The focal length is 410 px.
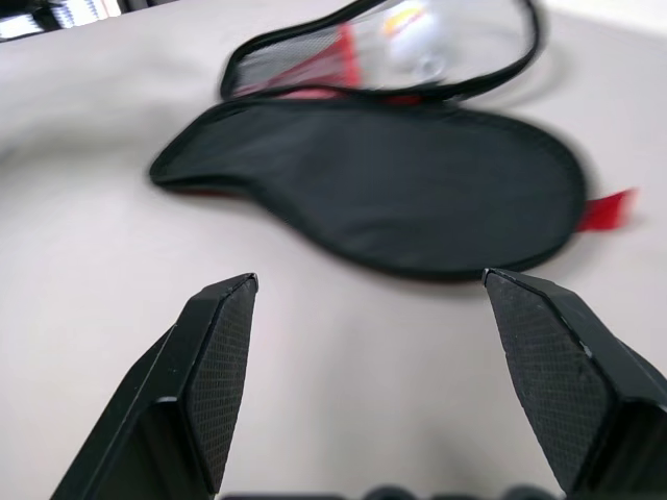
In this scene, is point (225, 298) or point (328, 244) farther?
point (328, 244)

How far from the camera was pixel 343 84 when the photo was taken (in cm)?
33.9

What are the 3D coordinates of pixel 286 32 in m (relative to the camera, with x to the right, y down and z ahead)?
(-0.041, -0.211, 0.396)

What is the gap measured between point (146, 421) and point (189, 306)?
0.90 inches

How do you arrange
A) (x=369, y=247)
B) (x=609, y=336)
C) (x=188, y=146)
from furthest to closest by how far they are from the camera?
(x=188, y=146), (x=369, y=247), (x=609, y=336)

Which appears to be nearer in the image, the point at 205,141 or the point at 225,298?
the point at 225,298

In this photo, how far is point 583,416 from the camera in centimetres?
6.5

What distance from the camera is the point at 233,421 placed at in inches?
3.16

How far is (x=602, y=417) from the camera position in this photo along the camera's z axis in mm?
60

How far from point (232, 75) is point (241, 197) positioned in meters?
0.170

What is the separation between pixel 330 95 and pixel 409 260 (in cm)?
17.6

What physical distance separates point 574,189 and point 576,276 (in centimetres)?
6.5

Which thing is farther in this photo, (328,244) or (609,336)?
(328,244)

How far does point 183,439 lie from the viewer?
0.202 ft

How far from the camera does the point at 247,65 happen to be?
385 millimetres

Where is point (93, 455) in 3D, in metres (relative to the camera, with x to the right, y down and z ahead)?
(-0.031, 0.027, 0.054)

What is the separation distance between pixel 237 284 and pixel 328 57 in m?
0.337

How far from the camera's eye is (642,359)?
0.064 m

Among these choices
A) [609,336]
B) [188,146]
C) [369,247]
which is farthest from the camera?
[188,146]

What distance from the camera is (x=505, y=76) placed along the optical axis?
0.300 metres

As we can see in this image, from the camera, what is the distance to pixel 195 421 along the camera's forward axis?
62mm

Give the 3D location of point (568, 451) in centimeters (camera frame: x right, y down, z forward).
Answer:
(4.1, 3.4, 6.9)

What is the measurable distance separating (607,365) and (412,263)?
0.467ft
